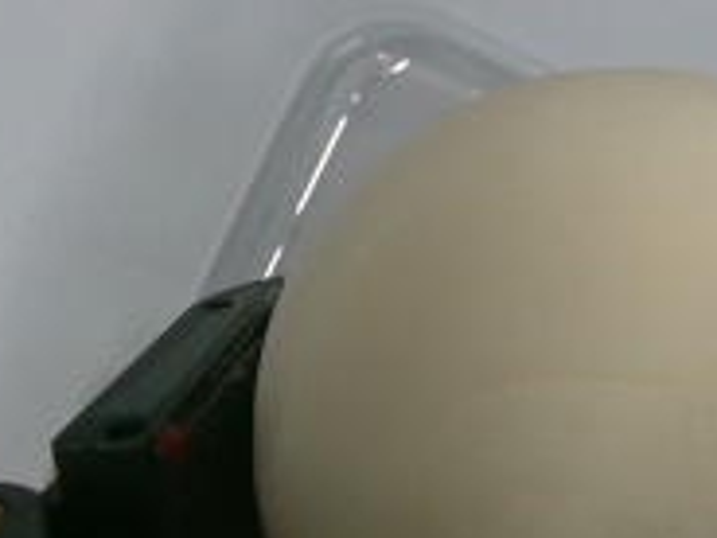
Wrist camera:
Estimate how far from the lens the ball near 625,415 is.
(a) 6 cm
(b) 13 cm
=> (a)
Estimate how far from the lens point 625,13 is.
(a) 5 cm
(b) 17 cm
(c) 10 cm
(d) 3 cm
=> (b)
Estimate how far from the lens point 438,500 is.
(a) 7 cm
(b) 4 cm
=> (a)
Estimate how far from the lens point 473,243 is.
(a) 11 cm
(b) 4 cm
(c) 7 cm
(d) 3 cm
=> (c)
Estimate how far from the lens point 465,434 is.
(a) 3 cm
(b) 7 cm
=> (b)
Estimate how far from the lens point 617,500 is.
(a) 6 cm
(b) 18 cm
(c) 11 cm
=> (a)
